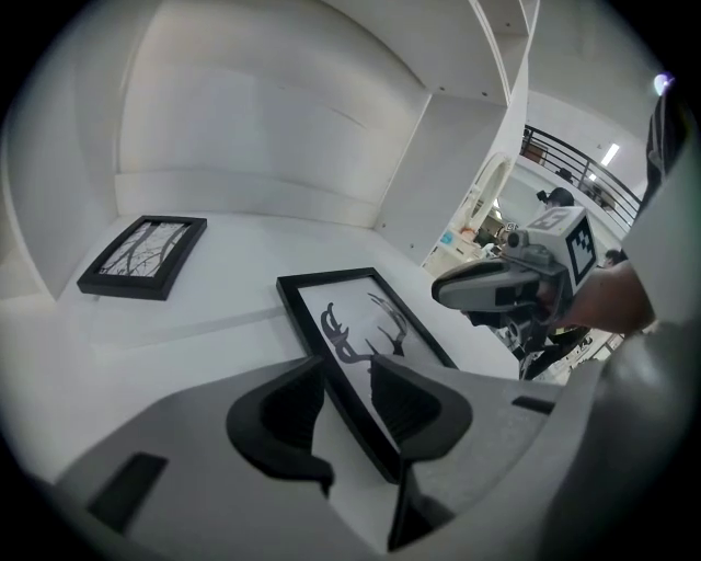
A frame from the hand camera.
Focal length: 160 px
Along the camera's viewing axis, the point at (331, 159) is 35.0 cm out.
Measured from the camera, the point at (231, 348) is 10.8 cm away.
The distance of the point at (243, 138) from the point at (231, 348) is about 35.7 cm.
The point at (243, 138) appears at a camera distance of 22.5 cm.
The depth at the point at (418, 203) is 42.6 cm.
In camera coordinates, the point at (294, 346) has a depth of 13.4 cm.
From the look of it, the point at (358, 218) is 51.0 cm from the camera.
